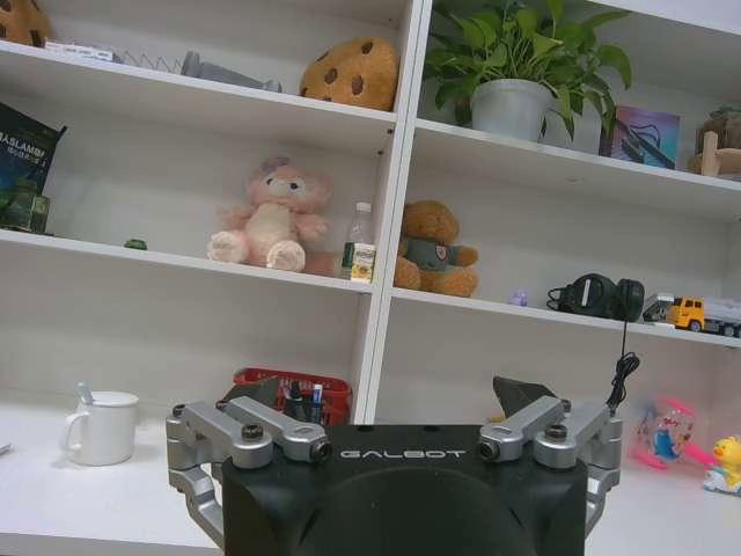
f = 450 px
1. Estimate the mug's real width, not how big it looks in the image. (Unit: cm) Don't use digits.
Ten centimetres.
2. What's the spatial distance between the mug and the basket, in cm? Don't use digits.
Thirty-two centimetres.
